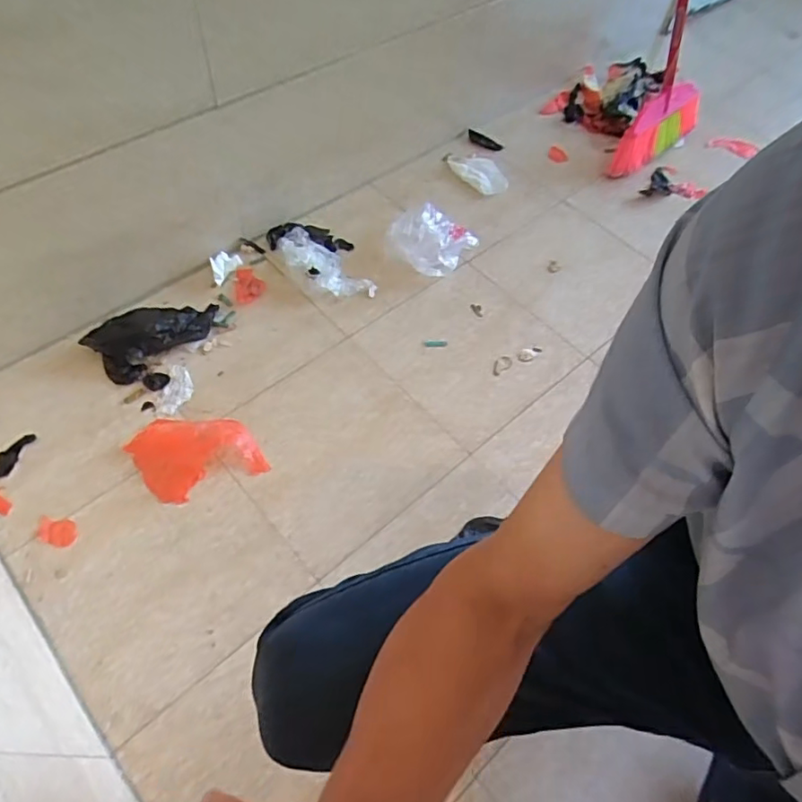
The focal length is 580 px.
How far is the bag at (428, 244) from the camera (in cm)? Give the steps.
Edge pixels: (397, 218), (456, 268)
Actual size ≈ 14.9 cm
Size in the image = √((456 − 397)² + (268 − 218)²) = 77 px
Distance from the camera = focal length × actual size / size in the image = 580 × 14.9 / 77 = 112.2 cm
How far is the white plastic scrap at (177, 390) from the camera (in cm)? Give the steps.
Edge pixels: (186, 367), (167, 415)
Actual size ≈ 8.4 cm
Size in the image = √((186 − 167)² + (415 − 367)²) = 52 px
Distance from the camera = focal length × actual size / size in the image = 580 × 8.4 / 52 = 93.7 cm
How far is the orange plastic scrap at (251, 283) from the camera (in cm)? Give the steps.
Edge pixels: (249, 266), (249, 304)
Actual size ≈ 6.7 cm
Size in the image = 304 − 266 = 38 px
Distance from the camera = focal length × actual size / size in the image = 580 × 6.7 / 38 = 102.3 cm
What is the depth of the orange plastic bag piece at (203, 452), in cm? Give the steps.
Edge pixels: (132, 460), (267, 460)
Actual size ≈ 19.9 cm
Size in the image = 267 − 132 = 135 px
Distance from the camera = focal length × actual size / size in the image = 580 × 19.9 / 135 = 85.5 cm
